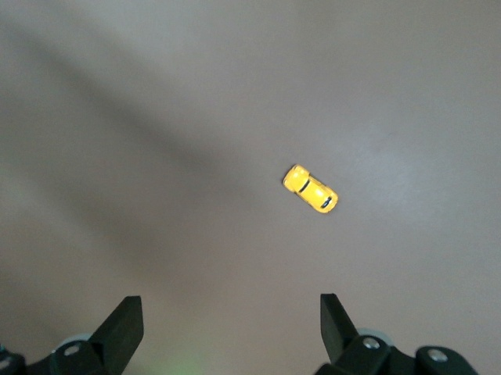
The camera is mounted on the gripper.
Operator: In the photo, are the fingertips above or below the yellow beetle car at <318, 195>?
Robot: In the photo, the fingertips are below the yellow beetle car at <318, 195>.
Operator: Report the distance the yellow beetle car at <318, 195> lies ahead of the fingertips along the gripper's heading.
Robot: The approach depth from the fingertips to the yellow beetle car at <318, 195> is about 0.382 m.
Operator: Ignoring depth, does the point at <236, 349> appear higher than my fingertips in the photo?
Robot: No.
